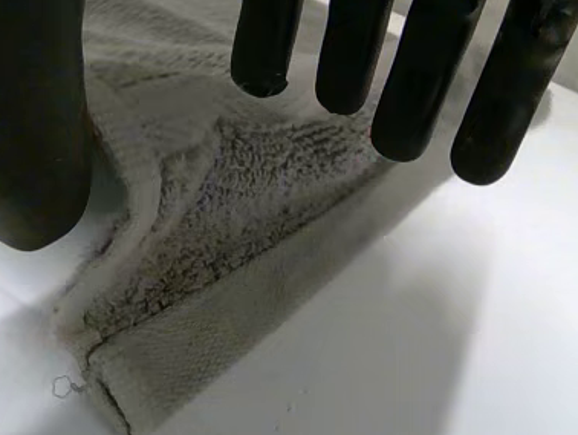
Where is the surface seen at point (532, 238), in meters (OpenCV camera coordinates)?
(0.098, 0.008, 0.243)

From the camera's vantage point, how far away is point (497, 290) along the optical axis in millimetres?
200

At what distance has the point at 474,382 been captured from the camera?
0.159 meters

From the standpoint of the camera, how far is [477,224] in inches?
9.29

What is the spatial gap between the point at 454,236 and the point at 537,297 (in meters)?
0.035

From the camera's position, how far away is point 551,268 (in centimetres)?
22.5

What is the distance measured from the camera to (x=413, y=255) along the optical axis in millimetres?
200

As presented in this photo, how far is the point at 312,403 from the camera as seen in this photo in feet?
0.439

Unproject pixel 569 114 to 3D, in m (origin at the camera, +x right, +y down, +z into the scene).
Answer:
(0.216, -0.080, 0.464)

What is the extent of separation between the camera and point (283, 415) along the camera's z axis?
0.420ft

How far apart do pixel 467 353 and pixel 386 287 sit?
0.029m

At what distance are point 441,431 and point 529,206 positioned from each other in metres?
0.160

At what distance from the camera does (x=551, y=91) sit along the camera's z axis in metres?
0.518

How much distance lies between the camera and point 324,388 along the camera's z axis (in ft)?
0.455

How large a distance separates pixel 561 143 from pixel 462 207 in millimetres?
178

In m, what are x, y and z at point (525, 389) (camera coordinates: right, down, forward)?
(0.063, 0.046, 0.163)
